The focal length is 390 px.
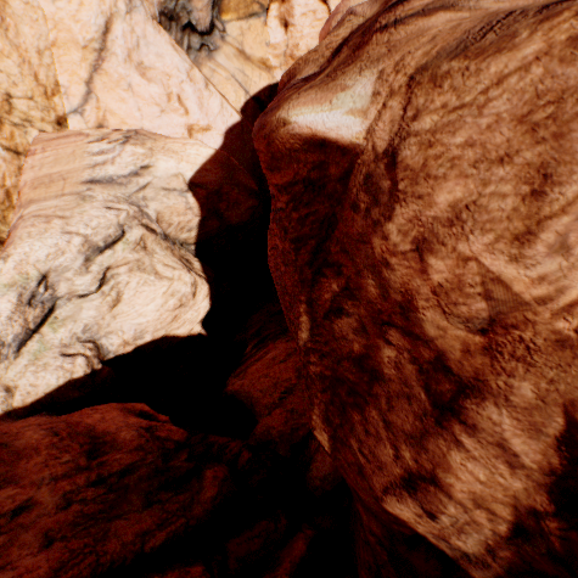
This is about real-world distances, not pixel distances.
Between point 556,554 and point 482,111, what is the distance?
5005 millimetres

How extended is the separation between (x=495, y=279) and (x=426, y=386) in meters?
1.76

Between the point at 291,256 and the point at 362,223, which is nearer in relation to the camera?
the point at 362,223

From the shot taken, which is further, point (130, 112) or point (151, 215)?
point (130, 112)

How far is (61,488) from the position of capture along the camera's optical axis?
8.23 meters

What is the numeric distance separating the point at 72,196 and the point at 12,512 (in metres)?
7.99

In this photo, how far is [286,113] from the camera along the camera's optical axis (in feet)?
19.7

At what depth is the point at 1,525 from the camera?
772 centimetres

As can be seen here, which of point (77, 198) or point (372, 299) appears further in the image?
point (77, 198)

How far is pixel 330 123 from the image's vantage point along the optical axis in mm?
5338

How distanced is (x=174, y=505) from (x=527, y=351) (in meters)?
8.22

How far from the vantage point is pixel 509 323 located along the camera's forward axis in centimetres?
370

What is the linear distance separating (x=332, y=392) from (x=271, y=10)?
25.8m

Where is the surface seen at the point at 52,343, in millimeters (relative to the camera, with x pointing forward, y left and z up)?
(11334, 6422, -1489)

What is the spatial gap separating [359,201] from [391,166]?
2.03ft

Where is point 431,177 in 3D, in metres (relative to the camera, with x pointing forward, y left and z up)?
(4.18, -1.59, 1.25)

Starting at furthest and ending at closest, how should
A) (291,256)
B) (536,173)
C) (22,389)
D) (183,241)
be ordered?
(183,241)
(22,389)
(291,256)
(536,173)

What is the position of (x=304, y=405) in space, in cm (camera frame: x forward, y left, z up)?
(1373, -62, -408)

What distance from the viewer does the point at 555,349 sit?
3.47 m

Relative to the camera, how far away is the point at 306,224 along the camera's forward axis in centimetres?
668

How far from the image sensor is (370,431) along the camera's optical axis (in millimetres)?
5961

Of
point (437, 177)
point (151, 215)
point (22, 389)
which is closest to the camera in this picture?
point (437, 177)

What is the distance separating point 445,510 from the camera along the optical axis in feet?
16.7
